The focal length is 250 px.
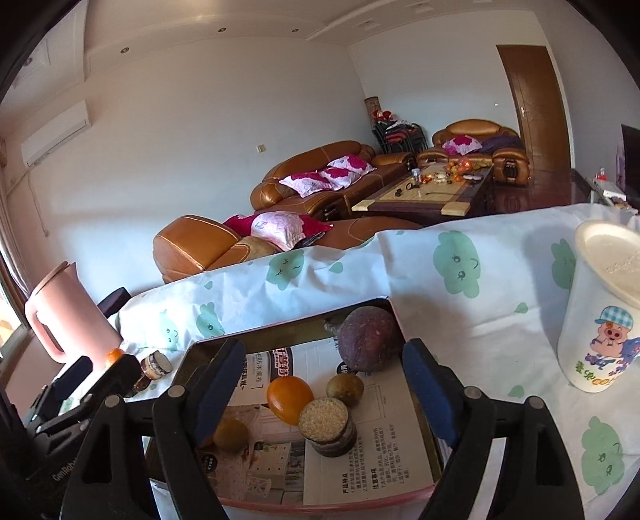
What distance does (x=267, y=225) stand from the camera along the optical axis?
131.8 cm

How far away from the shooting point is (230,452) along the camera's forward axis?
0.149 meters

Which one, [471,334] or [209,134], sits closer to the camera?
[471,334]

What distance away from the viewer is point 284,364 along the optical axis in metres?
0.218

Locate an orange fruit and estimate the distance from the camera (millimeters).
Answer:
(289, 398), 154 millimeters

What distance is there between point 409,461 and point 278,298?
189 mm

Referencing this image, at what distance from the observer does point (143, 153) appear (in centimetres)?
165.0

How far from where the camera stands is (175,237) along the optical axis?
1158mm

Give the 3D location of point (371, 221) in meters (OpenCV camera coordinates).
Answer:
(0.292, -0.332, 1.452)

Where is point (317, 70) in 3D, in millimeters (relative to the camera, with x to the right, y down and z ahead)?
(-85, -3164, 2813)

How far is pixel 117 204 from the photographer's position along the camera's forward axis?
1.580m

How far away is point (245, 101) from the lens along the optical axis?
225.4 centimetres

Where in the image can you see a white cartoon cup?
(601,316)

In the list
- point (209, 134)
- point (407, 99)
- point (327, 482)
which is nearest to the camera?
point (327, 482)

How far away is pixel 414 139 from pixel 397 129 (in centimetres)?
31.4

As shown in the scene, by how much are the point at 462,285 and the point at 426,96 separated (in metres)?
4.326

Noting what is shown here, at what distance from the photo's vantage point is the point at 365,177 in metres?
2.602

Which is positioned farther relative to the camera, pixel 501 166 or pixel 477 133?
pixel 477 133

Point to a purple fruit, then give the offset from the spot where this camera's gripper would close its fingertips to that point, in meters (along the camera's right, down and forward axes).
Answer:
[369, 337], offset (0.031, 0.006, 0.034)

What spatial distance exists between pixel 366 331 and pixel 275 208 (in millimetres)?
2239
